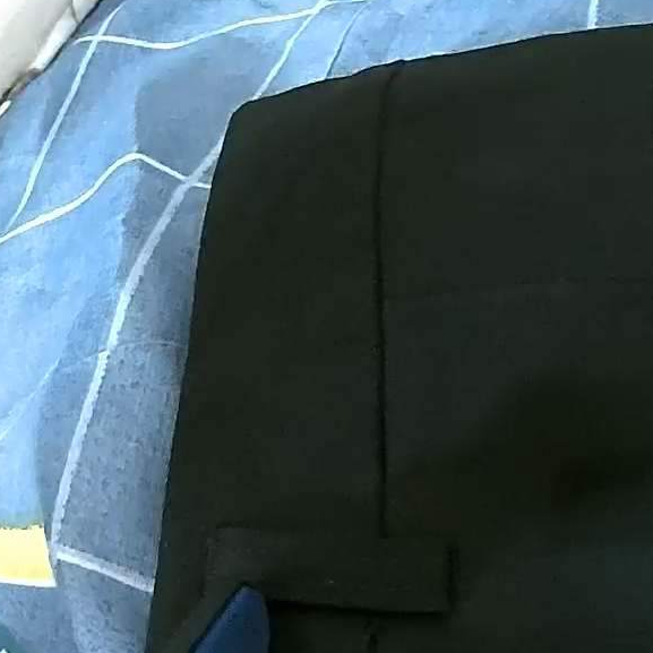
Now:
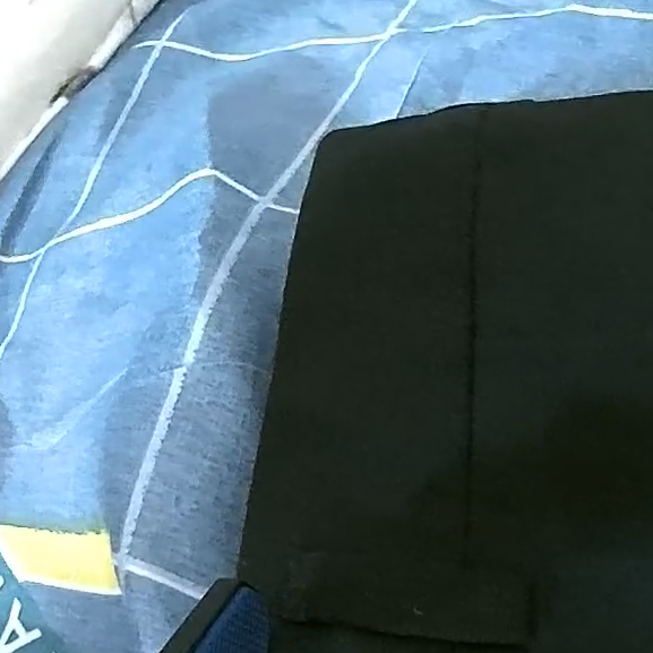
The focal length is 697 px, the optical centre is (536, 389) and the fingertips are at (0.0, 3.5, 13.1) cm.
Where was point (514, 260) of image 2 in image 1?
[421, 213]
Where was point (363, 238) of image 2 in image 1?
[270, 204]
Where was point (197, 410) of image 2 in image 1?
[121, 392]
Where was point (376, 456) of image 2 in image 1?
[286, 424]
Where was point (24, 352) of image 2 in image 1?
out of view
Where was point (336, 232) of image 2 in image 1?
[246, 202]
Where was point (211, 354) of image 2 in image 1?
[133, 335]
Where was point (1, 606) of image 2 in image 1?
out of view
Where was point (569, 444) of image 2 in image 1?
[486, 401]
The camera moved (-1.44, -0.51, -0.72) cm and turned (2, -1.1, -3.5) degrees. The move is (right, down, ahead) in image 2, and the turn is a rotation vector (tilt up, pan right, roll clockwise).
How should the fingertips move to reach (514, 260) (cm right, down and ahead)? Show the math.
Match in image 1: (421, 213)
Lens distortion: small
Without the rotation = (421, 213) rotated by (-2, 1.1, 3.5) degrees = (446, 233)
Parallax in x = 446 − 514 = -68 px
Pixels from centre = 446 − 536 = -90 px
Depth = (focal length × move right − pixels from centre × move ahead) / parallax = (697 × (-1.44) − (-90) × (-0.72)) / (-68) = (-1003.68 − 64.8) / (-68) = -1068.48 / (-68) = 15.7 cm
Right of the camera = (x − centre x) × depth / focal length = (514 − 536) × 15.7 / 697 = -0.5 cm
Down from the camera = (y − centre y) × depth / focal length = (260 − 389) × 15.7 / 697 = -2.9 cm
Offset = (right, down, depth) − fingertips = (-0.5, -2.9, 15.7) − (0.0, 3.5, 13.1) = (-0.5, -6.4, 2.6) cm
Is that point where the fingertips would close? no
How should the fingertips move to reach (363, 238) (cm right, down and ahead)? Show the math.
Match in image 1: (270, 204)
Lens distortion: too large to triangulate
Estimated depth ≈ 15.8 cm
Right of the camera ≈ -4.1 cm
Down from the camera ≈ -3.6 cm
Offset = (right, down, depth) − fingertips = (-4.1, -3.6, 15.8) − (0.0, 3.5, 13.1) = (-4.1, -7.1, 2.7) cm
Is that point where the fingertips would close? no
